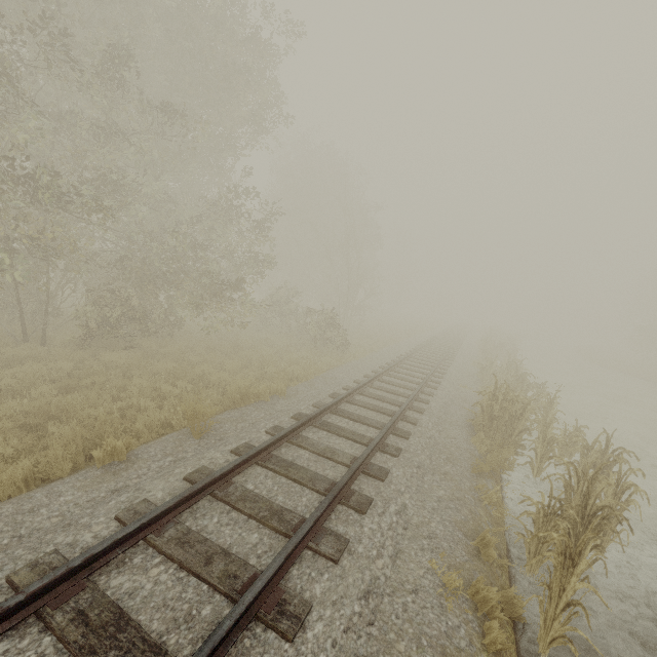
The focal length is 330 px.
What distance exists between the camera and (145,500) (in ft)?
13.8

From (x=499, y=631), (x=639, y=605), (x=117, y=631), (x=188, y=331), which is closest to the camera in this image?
(x=117, y=631)

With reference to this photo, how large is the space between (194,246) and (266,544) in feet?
37.7

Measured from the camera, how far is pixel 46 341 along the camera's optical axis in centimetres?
1110

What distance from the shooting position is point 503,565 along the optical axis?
509 centimetres

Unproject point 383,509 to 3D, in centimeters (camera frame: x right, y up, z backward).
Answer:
(82, -271, -491)

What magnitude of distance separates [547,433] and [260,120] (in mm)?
15334

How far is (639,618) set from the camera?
15.5 ft

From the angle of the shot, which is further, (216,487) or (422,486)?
(422,486)

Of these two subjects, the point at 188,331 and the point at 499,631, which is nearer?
the point at 499,631

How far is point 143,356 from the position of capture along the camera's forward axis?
10602mm

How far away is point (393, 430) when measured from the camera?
7.60 m

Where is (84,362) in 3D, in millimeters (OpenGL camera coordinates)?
(-7352, -1037, -9906)

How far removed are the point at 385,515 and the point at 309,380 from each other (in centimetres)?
662

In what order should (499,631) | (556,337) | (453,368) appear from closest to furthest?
(499,631), (453,368), (556,337)

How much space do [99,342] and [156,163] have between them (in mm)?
7498

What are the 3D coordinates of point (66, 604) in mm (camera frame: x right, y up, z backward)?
(-2291, -2407, -2869)

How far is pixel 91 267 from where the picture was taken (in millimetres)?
11977

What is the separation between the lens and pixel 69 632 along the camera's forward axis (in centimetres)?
266

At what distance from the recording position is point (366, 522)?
4582 millimetres

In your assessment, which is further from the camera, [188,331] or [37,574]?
[188,331]
